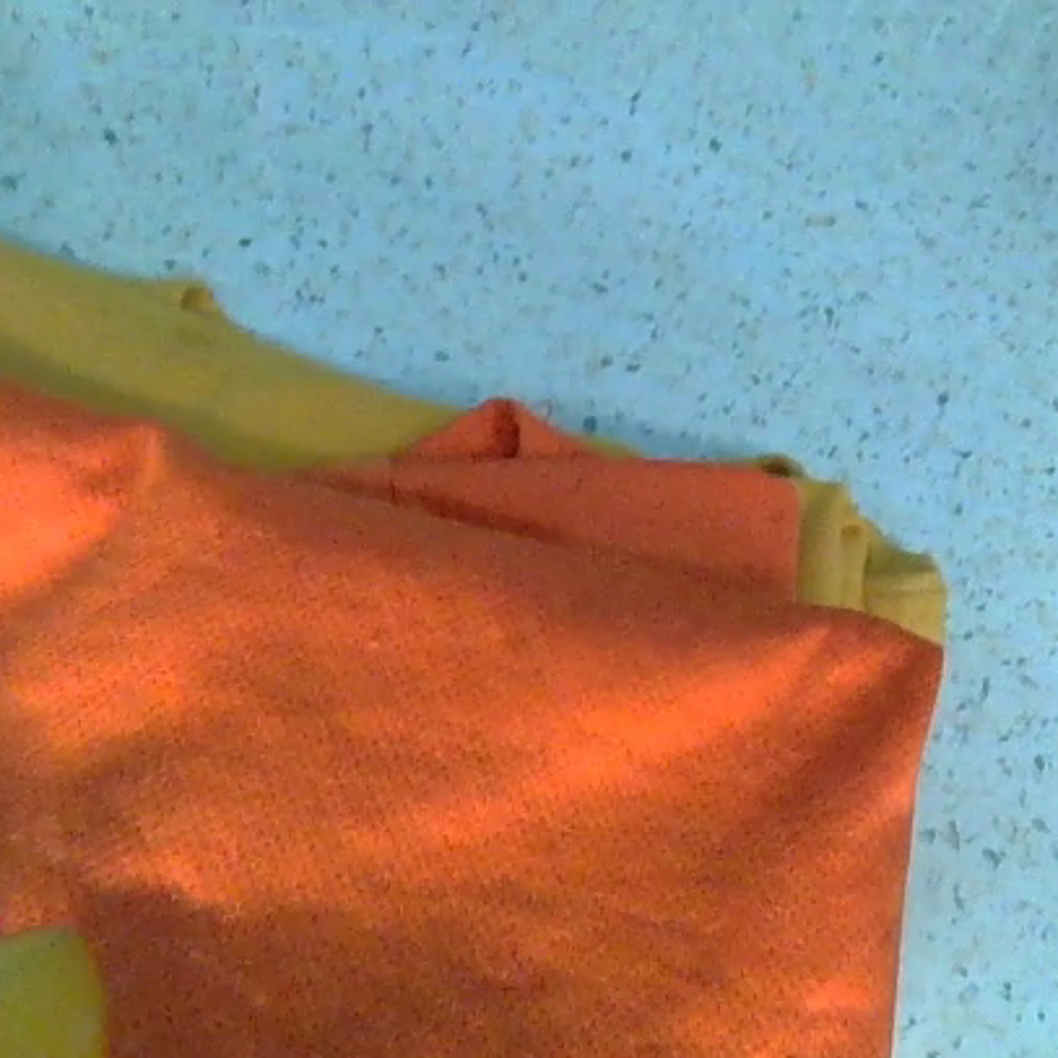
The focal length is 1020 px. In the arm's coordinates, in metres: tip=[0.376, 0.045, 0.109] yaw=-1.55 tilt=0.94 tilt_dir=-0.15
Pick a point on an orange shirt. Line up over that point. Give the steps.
Orange shirt: pixel (406, 859)
Spot straight below the gripper: (530, 1025)
Error right in the image ≈ -0.018 m
Error up in the image ≈ 0.020 m
Image right, in the arm's axes = (cos(yaw), sin(yaw)) = (cos(-1.55), sin(-1.55)) = (0.021, -1.000)
Image up, in the arm's axes = (-sin(yaw), cos(yaw)) = (1.000, 0.021)
Move = error right * image right + error up * image up = -0.018 * (0.021, -1.000) + 0.020 * (1.000, 0.021) = (0.020, 0.018) m
Goal = tip + move = (0.376, 0.045) + (0.020, 0.018) = (0.396, 0.063) m
Length of the move = sqrt(0.020^2 + 0.018^2) = 0.027 m
Lined up to begin with (within 0.02 m)? 0.027 >= 0.02, so no
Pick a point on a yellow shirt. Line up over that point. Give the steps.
Yellow shirt: pixel (68, 326)
Spot straight below the gripper: (530, 1025)
Error right in the image ≈ -0.088 m
Error up in the image ≈ 0.121 m
Image right, in the arm's axes = (cos(yaw), sin(yaw)) = (cos(-1.55), sin(-1.55)) = (0.021, -1.000)
Image up, in the arm's axes = (-sin(yaw), cos(yaw)) = (1.000, 0.021)
Move = error right * image right + error up * image up = -0.088 * (0.021, -1.000) + 0.121 * (1.000, 0.021) = (0.119, 0.091) m
Goal = tip + move = (0.376, 0.045) + (0.119, 0.091) = (0.495, 0.136) m
Length of the move = sqrt(0.119^2 + 0.091^2) = 0.150 m
Lined up to begin with (within 0.02 m)? 0.150 >= 0.02, so no
